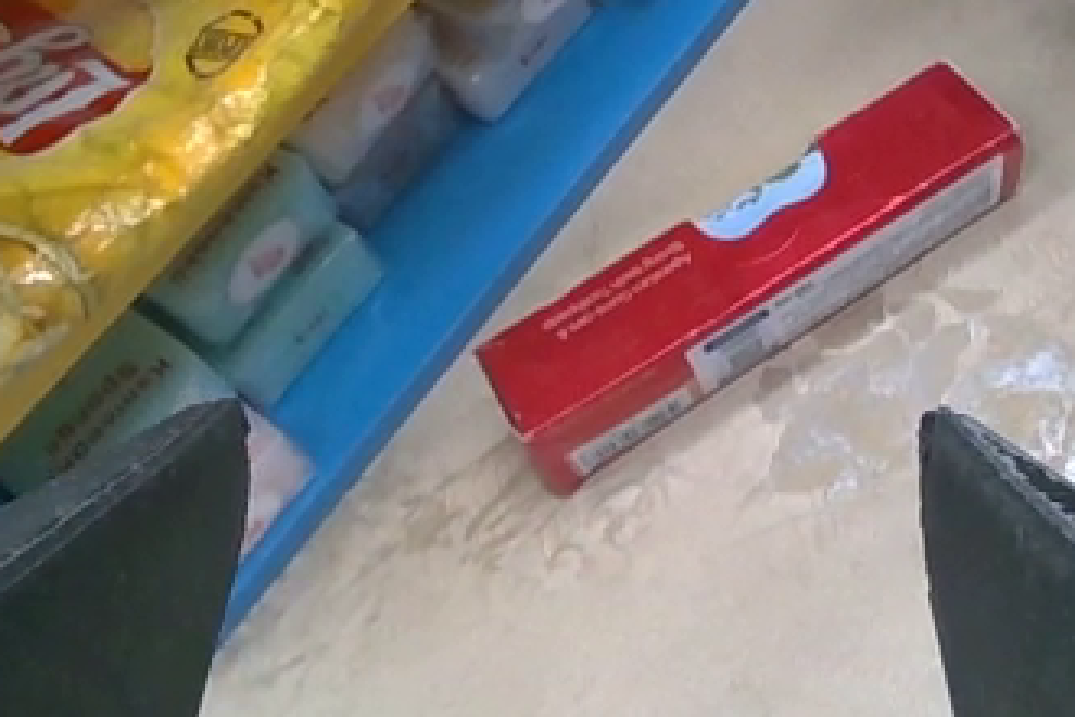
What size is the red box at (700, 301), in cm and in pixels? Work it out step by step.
True span ≈ 18.1 cm
Opposite edges: (516, 426), (991, 105)
Span in pixels = √((991 − 516)² + (426 − 105)²) = 573 px
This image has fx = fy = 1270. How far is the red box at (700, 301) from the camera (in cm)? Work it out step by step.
Depth = focal length × true span ÷ span in pixels = 1270 × 18.1 ÷ 573 = 40.1 cm
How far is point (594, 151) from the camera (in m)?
0.489
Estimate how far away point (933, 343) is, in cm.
41.7
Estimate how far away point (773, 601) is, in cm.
38.3
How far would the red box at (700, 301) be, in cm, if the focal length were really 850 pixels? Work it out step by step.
Depth = focal length × true span ÷ span in pixels = 850 × 18.1 ÷ 573 = 26.8 cm
